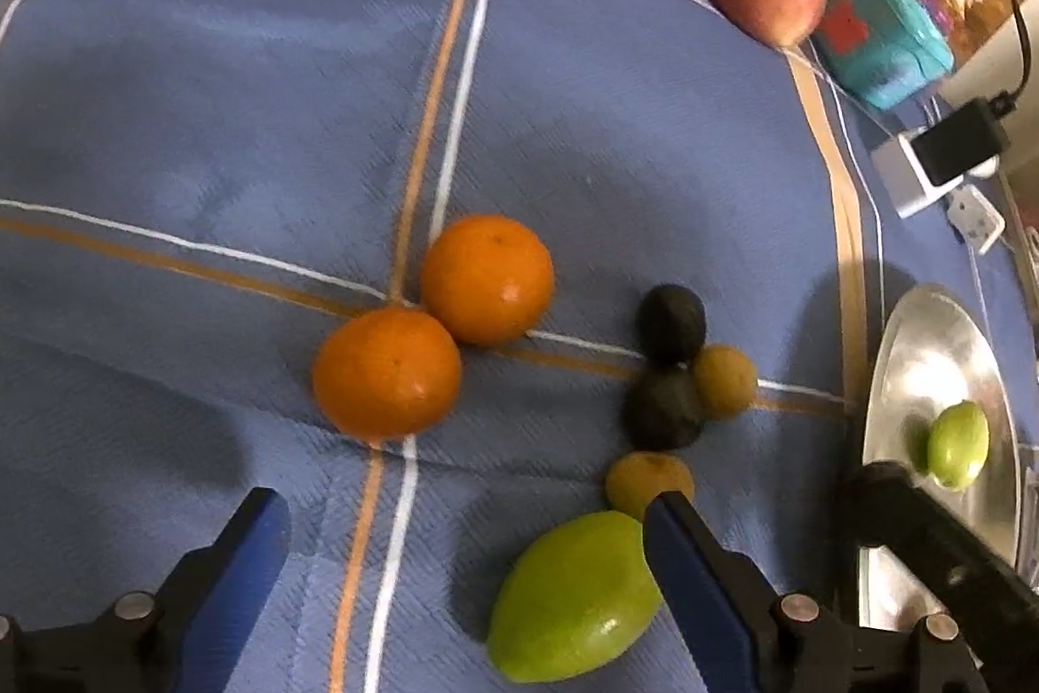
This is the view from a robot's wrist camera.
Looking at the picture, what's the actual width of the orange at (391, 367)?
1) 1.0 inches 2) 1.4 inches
2
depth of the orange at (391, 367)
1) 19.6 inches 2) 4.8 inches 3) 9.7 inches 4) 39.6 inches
2
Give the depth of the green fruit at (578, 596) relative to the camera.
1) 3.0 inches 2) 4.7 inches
2
